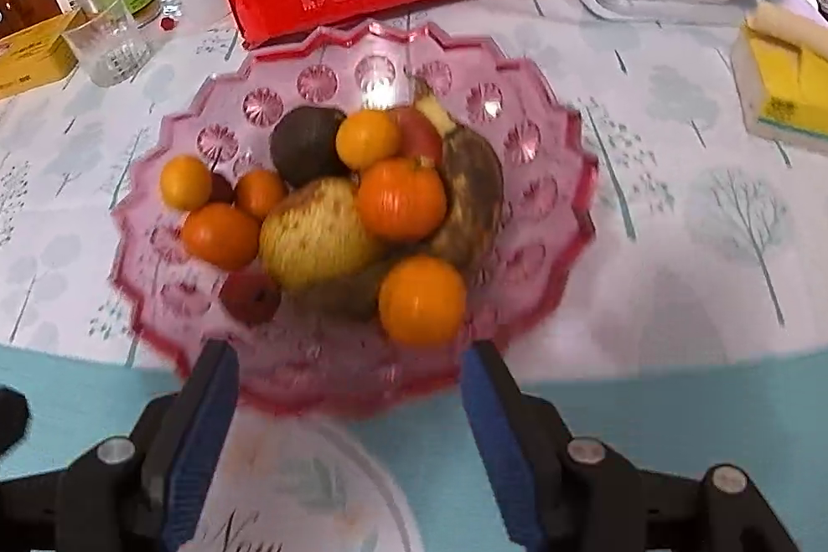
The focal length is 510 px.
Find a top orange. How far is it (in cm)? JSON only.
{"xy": [368, 137], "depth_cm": 26.3}
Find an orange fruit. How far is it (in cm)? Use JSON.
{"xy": [423, 292], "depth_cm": 21.6}
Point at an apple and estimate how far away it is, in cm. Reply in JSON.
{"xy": [423, 141], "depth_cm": 28.4}
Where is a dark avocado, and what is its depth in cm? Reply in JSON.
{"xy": [302, 145], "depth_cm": 29.6}
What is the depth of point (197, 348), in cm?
23.5
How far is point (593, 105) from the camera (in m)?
0.357
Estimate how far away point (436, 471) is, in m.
0.234
